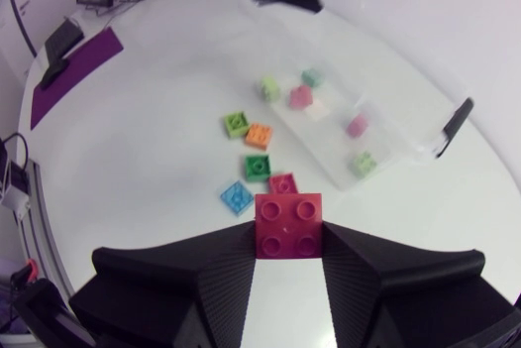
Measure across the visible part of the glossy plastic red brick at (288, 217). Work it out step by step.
Physical size ≈ 3.0 cm
Edge pixels: (288, 193), (288, 259)
Size in pixels = 259 - 193 = 66 px
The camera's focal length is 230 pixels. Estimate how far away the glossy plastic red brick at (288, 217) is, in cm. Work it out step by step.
Distance = focal length * physical size / size in pixels = 230 * 3.0 / 66 = 10.5 cm
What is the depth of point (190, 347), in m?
0.03
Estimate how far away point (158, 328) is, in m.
0.03
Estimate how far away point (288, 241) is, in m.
0.10
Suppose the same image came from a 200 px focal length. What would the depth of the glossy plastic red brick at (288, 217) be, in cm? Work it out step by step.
Distance = focal length * physical size / size in pixels = 200 * 3.0 / 66 = 9.1 cm
